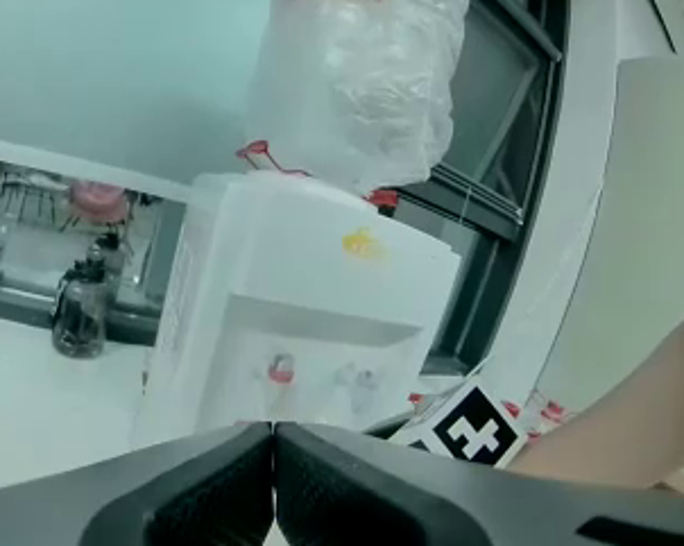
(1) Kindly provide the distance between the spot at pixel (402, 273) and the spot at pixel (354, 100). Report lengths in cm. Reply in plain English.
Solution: The actual distance between the spot at pixel (402, 273) and the spot at pixel (354, 100) is close to 19.2cm.
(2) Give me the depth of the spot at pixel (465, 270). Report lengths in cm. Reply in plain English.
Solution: From the viewpoint of this photo, the spot at pixel (465, 270) is 175.8cm away.
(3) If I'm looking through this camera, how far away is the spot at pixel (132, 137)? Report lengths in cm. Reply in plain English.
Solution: The depth at the spot at pixel (132, 137) is 74.8cm.
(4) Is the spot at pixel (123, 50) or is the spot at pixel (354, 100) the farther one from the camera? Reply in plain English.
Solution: For the spot at pixel (123, 50) versus the spot at pixel (354, 100), the deeper object is the spot at pixel (123, 50).
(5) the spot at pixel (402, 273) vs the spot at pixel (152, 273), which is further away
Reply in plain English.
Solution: Seen from the camera, of the spot at pixel (402, 273) and the spot at pixel (152, 273) the further one is the spot at pixel (152, 273).
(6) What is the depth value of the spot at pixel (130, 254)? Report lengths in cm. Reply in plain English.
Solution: The z-distance from the camera to the spot at pixel (130, 254) is 88.9cm.
